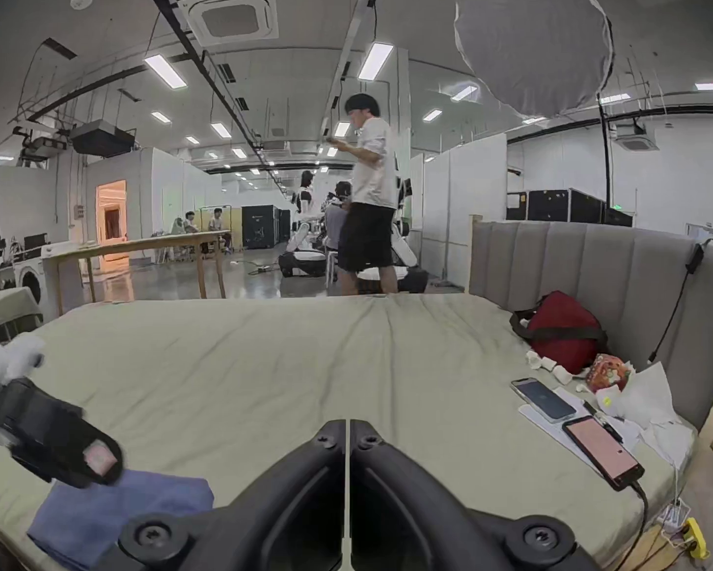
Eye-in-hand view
Calculate the distance from pixel [185, 153] to pixel [158, 186]. I need it in metres. Use a full sentence. Answer: The segment joining pixel [185, 153] and pixel [158, 186] has a length of 1.58 meters.
Find the depth of pixel [185, 153]. I need it in metres. Use a full sentence. Answer: From the viewpoint of this photo, pixel [185, 153] is 6.43 meters away.
Estimate how far pixel [245, 443] lies from pixel [518, 143] in the physical scene. I need it in metres. Use a full sentence. Answer: A string stretched from pixel [518, 143] to pixel [245, 443] would measure 9.39 meters.
